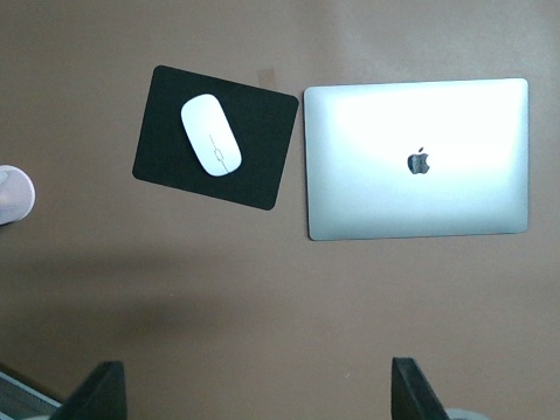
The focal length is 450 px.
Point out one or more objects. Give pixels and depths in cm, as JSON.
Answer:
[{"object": "laptop", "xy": [416, 158], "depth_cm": 61.3}]

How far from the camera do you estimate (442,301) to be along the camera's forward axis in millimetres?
639

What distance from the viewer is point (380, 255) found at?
2.088 ft

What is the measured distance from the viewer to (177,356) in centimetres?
66.8

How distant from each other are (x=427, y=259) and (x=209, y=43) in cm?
42.5

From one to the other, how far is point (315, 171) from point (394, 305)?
22.2 cm

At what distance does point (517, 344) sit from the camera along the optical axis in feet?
2.097

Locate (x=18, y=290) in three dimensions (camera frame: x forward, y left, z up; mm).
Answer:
(670, 384, -118)

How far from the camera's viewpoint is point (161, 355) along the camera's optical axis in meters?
0.669

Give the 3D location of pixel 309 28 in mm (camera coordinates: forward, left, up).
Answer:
(608, -40, 247)

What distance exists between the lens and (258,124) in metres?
0.625

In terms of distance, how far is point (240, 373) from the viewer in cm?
66.6

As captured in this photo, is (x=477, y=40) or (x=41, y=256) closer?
(x=477, y=40)

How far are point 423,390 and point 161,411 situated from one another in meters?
0.642

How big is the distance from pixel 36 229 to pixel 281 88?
0.406m

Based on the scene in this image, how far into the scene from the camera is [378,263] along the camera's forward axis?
0.638 meters

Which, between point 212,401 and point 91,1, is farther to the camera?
point 212,401
